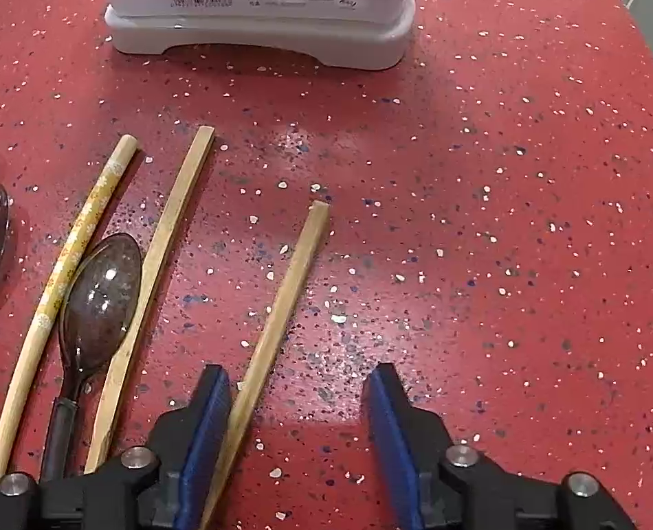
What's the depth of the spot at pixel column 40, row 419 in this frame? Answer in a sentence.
The depth of the spot at pixel column 40, row 419 is 11.6 cm.

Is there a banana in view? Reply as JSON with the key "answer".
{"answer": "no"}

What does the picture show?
A gripper with blue-padded fingers is over a red speckled surface with wooden sticks, a dark spoon and the base of a white object.

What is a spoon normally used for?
It is used for eating, stirring or serving food.

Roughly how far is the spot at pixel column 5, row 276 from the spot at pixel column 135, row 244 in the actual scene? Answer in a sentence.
The actual distance between the spot at pixel column 5, row 276 and the spot at pixel column 135, row 244 is close to 6.2 cm.

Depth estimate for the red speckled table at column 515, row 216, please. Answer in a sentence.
The z-distance from the camera to the red speckled table at column 515, row 216 is 15.7 cm.

